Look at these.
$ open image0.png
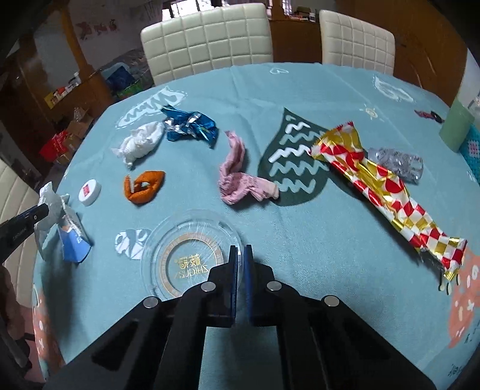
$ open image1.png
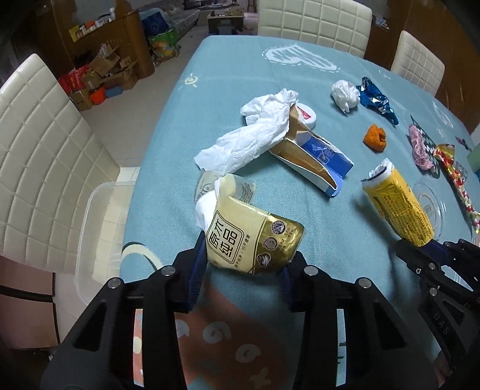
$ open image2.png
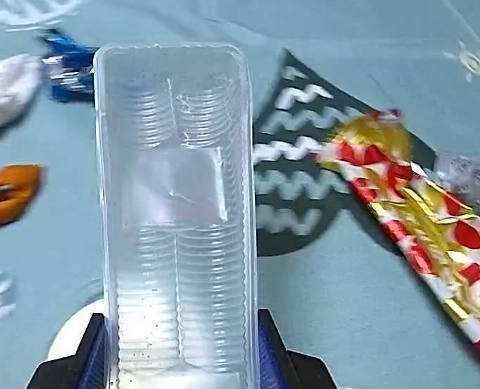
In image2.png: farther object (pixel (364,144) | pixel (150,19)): pixel (150,19)
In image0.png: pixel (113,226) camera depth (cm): 16.9
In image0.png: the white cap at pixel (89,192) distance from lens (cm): 18.9
